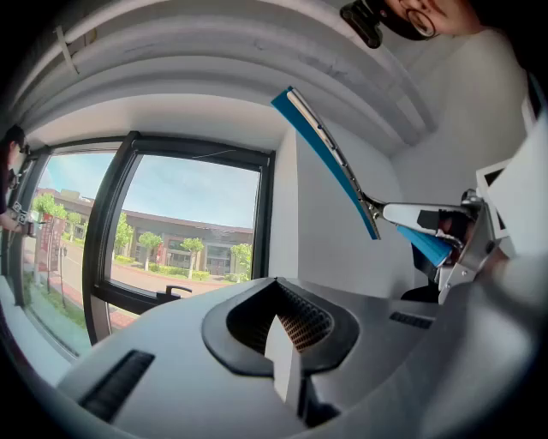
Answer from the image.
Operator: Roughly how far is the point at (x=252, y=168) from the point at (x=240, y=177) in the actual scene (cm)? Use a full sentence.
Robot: A straight line from the point at (x=252, y=168) to the point at (x=240, y=177) would be 7.8 cm long.
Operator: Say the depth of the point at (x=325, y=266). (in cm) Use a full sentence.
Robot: The point at (x=325, y=266) has a depth from the camera of 32.8 cm.
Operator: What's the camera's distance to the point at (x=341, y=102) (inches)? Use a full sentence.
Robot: In camera coordinates, the point at (x=341, y=102) has a depth of 19.2 in.
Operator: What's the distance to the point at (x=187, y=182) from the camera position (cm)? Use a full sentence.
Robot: In camera coordinates, the point at (x=187, y=182) has a depth of 56.6 cm.
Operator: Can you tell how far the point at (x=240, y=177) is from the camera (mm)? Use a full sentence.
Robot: Seen from the camera, the point at (x=240, y=177) lies at a depth of 657 mm.
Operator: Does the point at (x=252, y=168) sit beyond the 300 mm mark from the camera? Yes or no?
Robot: Yes.
